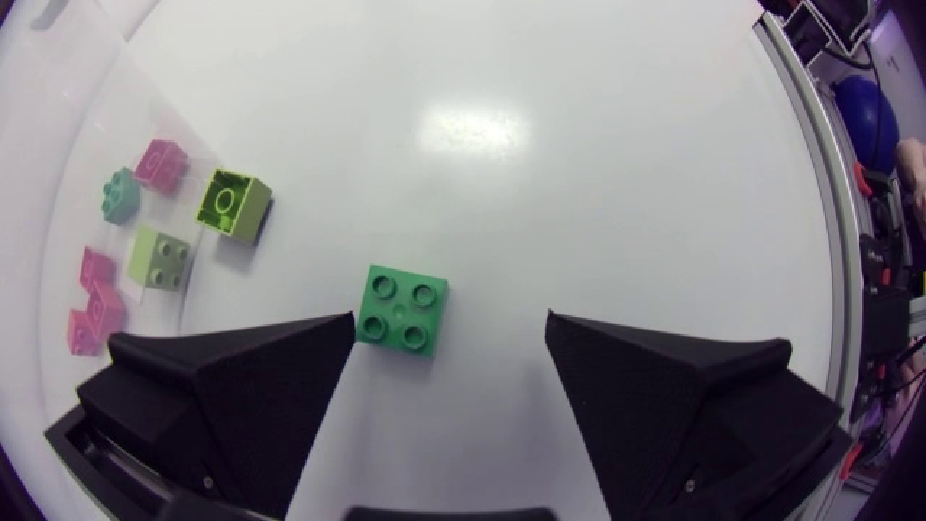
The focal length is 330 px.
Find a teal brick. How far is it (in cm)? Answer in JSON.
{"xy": [402, 295], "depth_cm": 12.5}
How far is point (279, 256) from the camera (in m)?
0.150
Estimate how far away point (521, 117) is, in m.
0.164
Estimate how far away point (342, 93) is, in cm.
17.3
